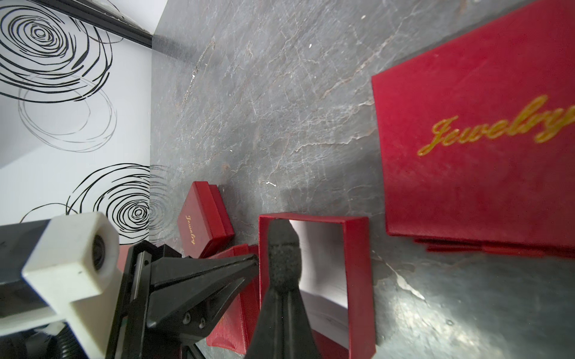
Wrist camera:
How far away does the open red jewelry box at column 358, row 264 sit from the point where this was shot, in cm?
approx. 12.1 cm
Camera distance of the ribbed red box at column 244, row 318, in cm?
approx. 17.6 cm
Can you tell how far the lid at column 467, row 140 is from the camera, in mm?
approx. 84 mm
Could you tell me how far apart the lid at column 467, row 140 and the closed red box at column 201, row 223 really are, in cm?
approx. 24.6 cm
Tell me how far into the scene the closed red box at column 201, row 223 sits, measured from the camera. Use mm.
approx. 244 mm
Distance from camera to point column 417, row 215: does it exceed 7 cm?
yes
